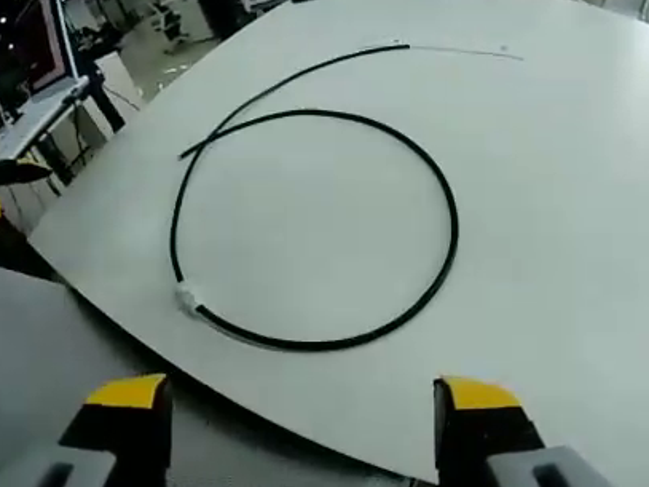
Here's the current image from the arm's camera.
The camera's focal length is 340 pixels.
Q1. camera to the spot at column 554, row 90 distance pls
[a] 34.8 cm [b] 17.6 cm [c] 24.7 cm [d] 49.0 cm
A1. a

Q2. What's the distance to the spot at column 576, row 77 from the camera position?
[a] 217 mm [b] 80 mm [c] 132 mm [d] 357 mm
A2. d

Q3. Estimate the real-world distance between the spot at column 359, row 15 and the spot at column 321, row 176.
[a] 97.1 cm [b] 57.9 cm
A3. b

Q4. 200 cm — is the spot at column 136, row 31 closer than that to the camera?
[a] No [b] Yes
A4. a

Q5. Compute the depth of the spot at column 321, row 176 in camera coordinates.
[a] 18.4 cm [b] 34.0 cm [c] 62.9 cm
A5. b

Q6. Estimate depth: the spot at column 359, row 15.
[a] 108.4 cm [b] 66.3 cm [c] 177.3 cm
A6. b

